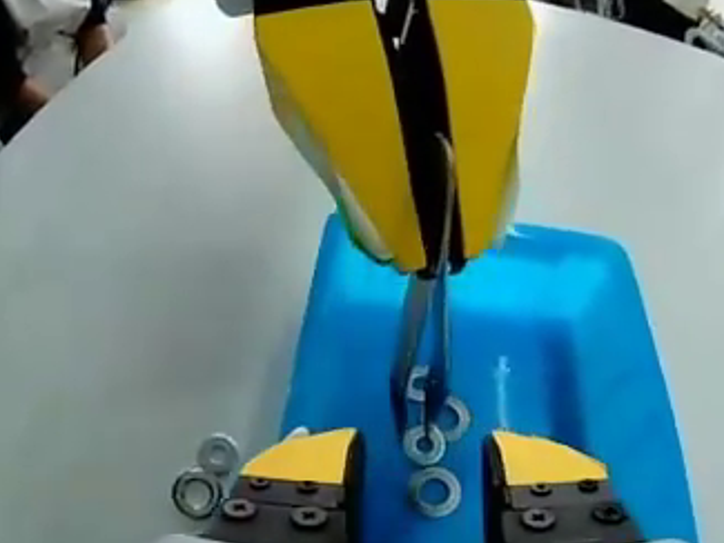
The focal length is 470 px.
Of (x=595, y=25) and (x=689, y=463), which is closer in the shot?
(x=689, y=463)

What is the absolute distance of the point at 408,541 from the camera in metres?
0.14

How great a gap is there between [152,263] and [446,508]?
17.4cm

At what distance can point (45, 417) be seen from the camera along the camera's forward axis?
0.16 m

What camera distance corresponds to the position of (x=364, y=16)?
7.0 cm

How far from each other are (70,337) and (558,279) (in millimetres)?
223

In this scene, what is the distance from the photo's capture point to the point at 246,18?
441 mm

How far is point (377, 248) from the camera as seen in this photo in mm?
75

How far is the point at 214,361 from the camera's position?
0.623 ft

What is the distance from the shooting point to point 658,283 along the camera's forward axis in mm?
228

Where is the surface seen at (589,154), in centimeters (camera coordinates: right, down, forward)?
(16.5, -8.4, 30.8)

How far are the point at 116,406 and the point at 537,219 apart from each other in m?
0.24

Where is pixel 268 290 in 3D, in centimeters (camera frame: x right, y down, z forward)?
(-4.4, 0.9, 21.6)

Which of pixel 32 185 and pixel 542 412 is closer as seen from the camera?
pixel 542 412

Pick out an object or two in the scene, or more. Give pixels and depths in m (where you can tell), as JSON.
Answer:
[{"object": "washer", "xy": [457, 419], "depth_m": 0.175}, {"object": "tweezers", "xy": [428, 337]}]

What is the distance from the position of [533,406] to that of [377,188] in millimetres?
146

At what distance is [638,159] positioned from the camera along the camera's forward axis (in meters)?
0.31

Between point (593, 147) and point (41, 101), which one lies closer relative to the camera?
point (593, 147)
